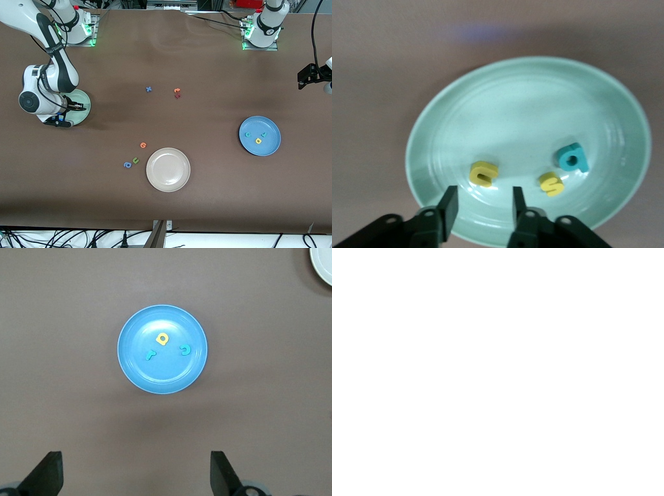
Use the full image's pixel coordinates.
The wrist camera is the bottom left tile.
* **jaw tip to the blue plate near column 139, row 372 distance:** 0.410 metres.
